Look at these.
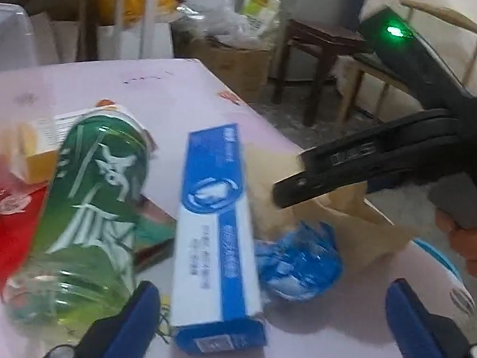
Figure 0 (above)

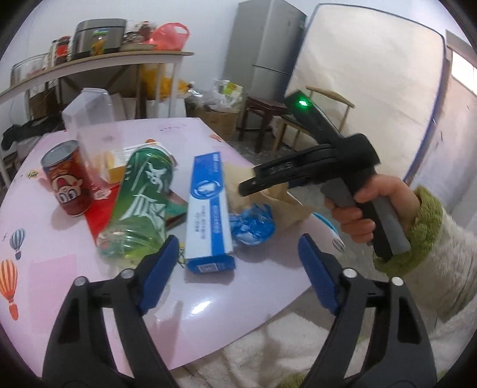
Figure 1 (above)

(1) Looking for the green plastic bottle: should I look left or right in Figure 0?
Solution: left
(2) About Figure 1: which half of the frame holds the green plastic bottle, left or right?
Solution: left
